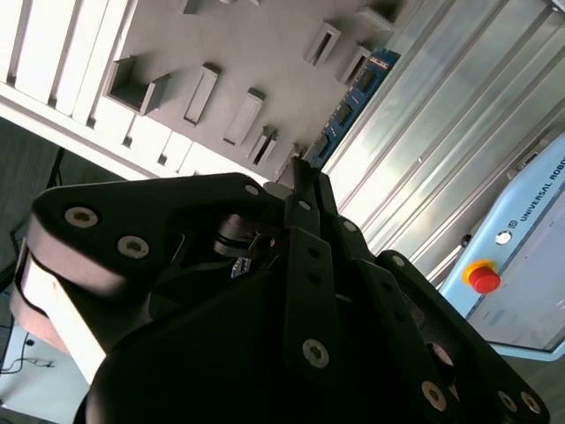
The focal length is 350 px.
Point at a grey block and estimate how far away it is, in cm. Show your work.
Location: (328, 34)
Endpoints: (311, 63), (333, 26)
Span in pixels = √((333 − 311)² + (63 − 26)²) = 43 px
Physical span ≈ 3.7 cm
Distance = focal length × physical span / span in pixels = 350 × 3.7 / 43 = 30.1 cm
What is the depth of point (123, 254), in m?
0.072
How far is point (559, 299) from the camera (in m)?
0.429
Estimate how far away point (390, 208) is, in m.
0.401
